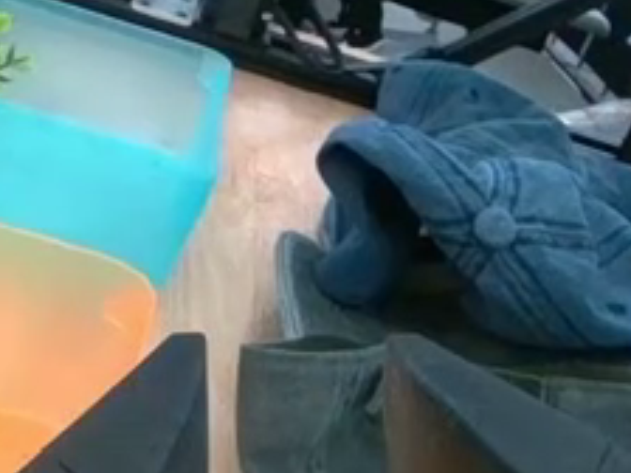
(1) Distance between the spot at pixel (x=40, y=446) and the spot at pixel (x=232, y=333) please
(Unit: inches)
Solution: 4.6 in
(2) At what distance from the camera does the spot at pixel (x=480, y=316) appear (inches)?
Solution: 15.2 in
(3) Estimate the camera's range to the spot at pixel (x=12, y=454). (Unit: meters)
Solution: 0.290 m
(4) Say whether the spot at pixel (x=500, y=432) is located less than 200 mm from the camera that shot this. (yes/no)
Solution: yes
